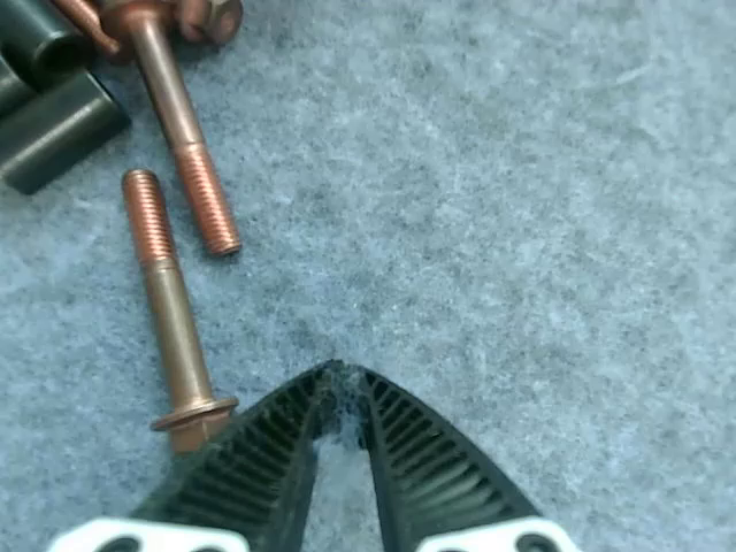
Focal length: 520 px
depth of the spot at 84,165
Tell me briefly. About 14.1 centimetres from the camera.
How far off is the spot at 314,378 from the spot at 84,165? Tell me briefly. Somewhere around 8.8 centimetres.
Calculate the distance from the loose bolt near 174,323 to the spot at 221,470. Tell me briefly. My estimate is 5.2 centimetres.
